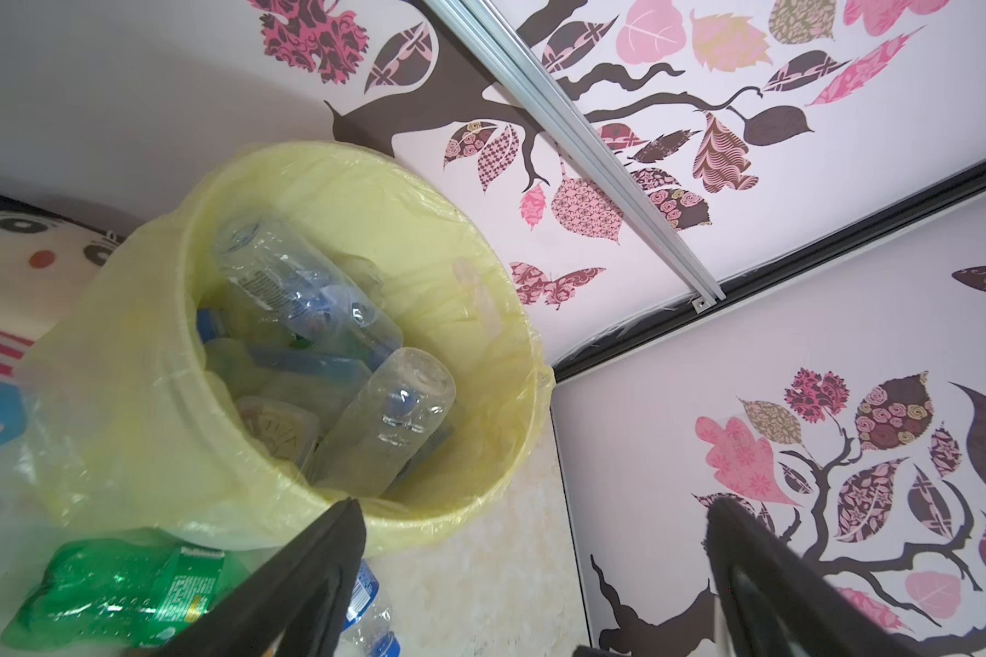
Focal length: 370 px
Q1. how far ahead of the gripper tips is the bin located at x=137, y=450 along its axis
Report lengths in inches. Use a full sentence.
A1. Only counting the approach direction, the bin is forward of the fingertip plane by 2.1 in.

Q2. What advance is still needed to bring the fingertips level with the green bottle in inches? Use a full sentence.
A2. Projected onto the approach axis, the distance from the fingertips to the green bottle comes to 3.8 in.

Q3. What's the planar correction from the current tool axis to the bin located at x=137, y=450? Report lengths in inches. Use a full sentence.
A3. To center the bin located at x=137, y=450 on the tool axis, the gripper moves 6.5 in to the left and 1.2 in down.

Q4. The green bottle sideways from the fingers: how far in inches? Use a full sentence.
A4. With respect to the gripper tips, the lateral displacement of the green bottle is 11.7 in to the left.

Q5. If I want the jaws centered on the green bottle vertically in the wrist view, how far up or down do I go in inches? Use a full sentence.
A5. Measured in the wrist cam image, the green bottle's vertical distance from the end effector's aim line is 7.9 in down.

